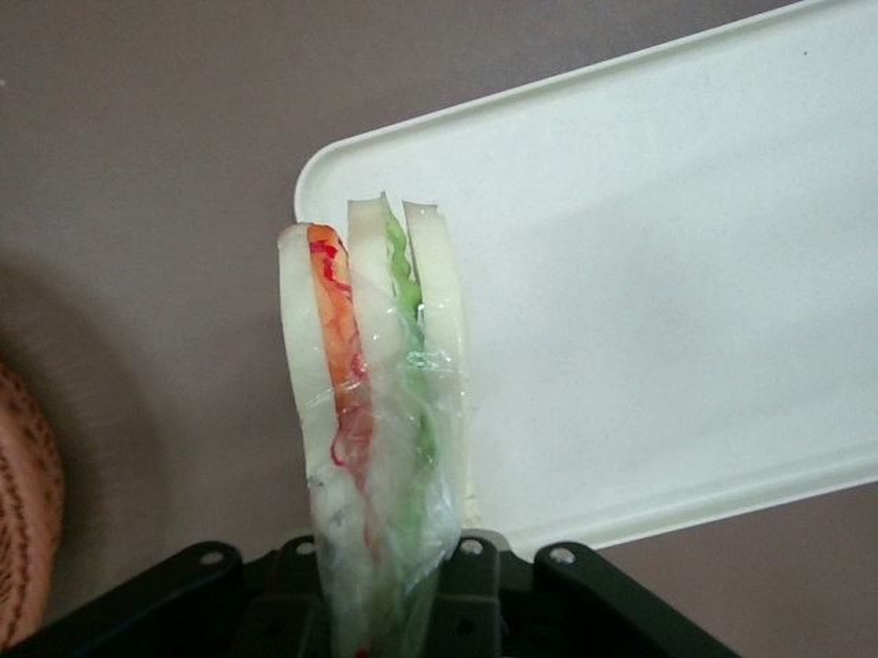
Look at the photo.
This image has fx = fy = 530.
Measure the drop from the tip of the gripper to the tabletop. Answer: About 154mm
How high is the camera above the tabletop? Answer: About 307mm
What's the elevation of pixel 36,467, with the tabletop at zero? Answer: About 52mm
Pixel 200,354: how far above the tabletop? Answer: About 0mm
